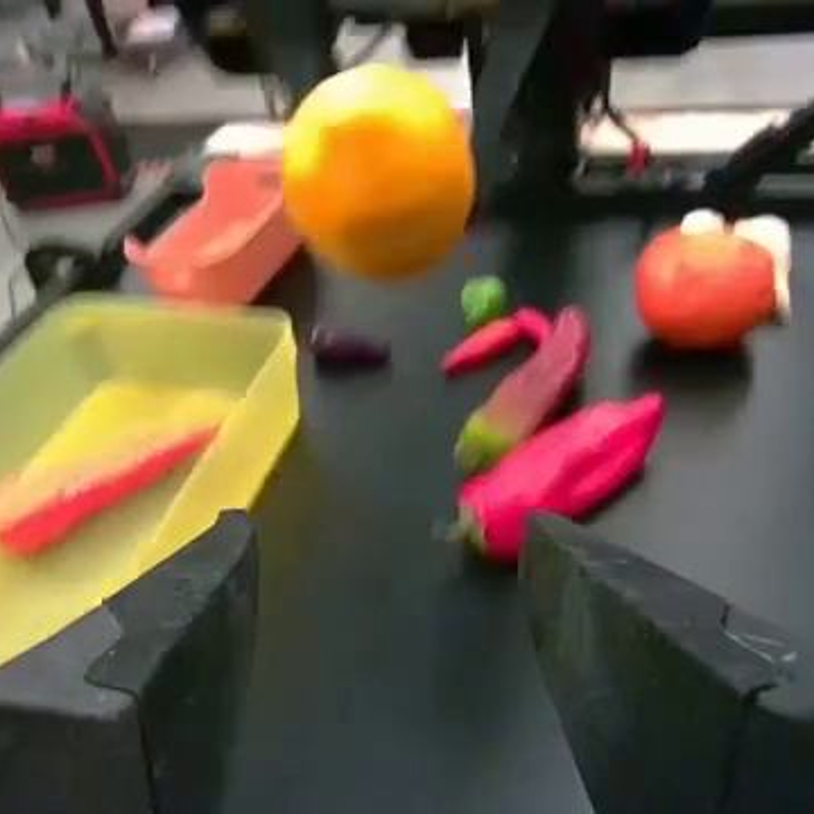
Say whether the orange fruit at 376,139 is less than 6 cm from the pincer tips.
no

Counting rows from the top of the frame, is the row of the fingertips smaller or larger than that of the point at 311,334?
larger

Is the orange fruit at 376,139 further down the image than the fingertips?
no

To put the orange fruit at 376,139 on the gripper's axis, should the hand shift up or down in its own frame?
up

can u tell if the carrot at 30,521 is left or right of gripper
left

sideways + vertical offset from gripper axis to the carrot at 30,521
17.8 cm to the left, 14.3 cm down

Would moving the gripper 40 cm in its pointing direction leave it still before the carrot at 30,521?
no

